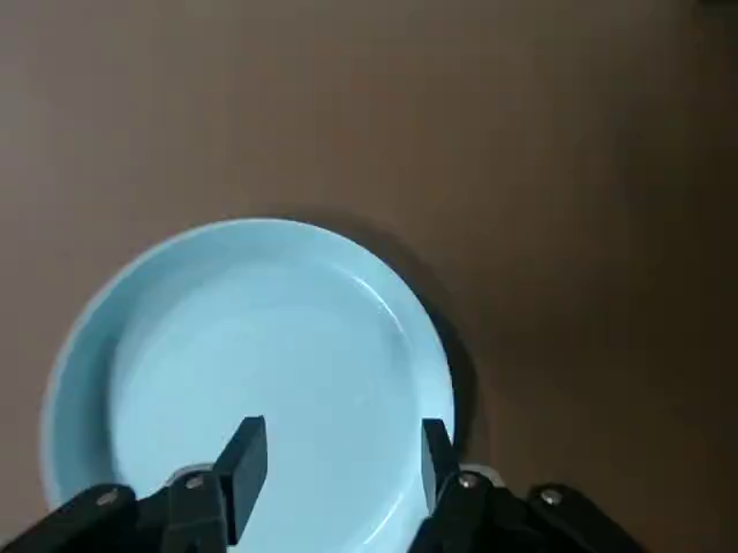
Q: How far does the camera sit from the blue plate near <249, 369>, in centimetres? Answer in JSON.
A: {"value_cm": 21.9}
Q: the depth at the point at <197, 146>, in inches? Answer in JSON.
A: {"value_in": 9.5}
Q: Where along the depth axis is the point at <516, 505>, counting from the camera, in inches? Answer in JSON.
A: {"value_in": 4.1}
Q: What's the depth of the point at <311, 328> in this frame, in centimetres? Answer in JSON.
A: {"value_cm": 22.6}
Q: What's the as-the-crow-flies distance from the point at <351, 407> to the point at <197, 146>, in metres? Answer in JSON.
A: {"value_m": 0.161}
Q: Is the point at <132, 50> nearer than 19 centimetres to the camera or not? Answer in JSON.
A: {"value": false}
